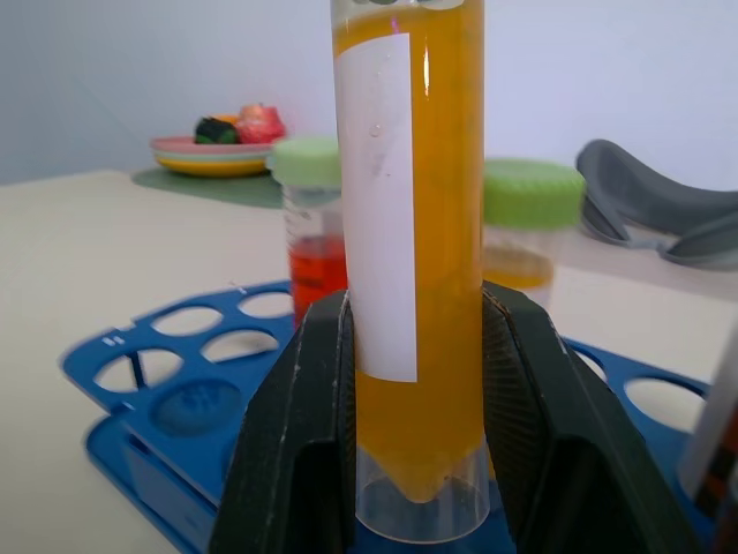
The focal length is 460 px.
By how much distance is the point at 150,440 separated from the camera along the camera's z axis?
0.421 feet

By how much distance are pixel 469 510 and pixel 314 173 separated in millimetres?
108

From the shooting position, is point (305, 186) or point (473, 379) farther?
point (305, 186)

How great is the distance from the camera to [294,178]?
0.154 meters

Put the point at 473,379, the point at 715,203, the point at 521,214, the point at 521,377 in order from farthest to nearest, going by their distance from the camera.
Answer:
the point at 715,203
the point at 521,214
the point at 473,379
the point at 521,377

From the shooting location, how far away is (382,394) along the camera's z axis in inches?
3.34

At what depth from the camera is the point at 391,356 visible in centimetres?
8.2

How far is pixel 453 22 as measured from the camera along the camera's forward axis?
70mm

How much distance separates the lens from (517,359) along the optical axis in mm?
68

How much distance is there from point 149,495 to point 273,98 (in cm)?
60.6

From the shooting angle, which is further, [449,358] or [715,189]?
[715,189]

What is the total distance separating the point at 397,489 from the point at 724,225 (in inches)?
16.06

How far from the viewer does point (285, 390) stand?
0.208 ft

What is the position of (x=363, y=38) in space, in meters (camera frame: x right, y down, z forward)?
(0.000, -0.038, 0.072)

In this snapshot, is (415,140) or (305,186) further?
(305,186)

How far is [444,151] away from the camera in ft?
0.243

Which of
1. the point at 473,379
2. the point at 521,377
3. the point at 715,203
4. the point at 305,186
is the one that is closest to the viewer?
the point at 521,377

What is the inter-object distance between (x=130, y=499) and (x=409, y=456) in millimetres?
123

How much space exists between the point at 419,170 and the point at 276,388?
0.041m

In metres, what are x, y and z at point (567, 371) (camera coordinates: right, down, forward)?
(0.029, 0.013, 0.063)

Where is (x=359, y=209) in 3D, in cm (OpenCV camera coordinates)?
(0.0, -1.2, 7.9)

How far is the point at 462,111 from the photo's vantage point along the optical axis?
7.4 centimetres

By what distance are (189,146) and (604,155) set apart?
0.517 metres
